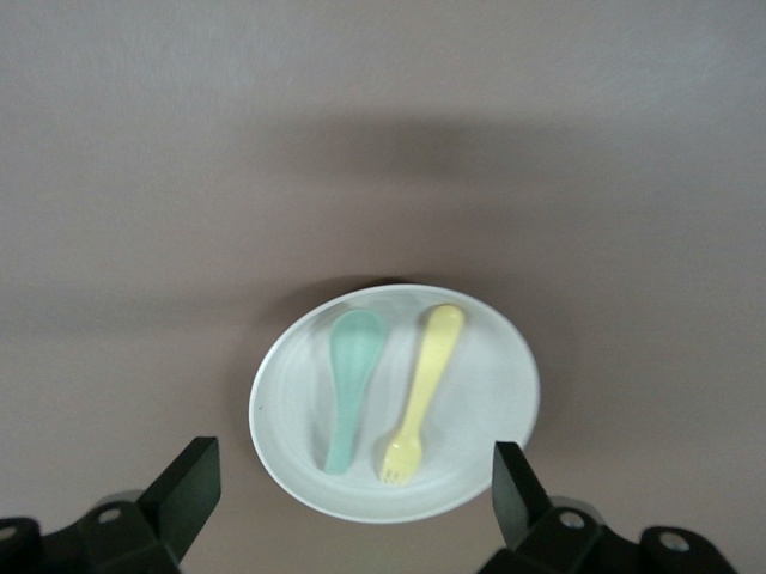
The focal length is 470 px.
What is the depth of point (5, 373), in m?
0.297
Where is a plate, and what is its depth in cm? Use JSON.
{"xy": [485, 401], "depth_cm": 34.6}
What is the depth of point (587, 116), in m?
0.279
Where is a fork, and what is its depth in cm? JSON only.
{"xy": [445, 322], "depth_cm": 31.2}
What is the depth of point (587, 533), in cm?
9.9
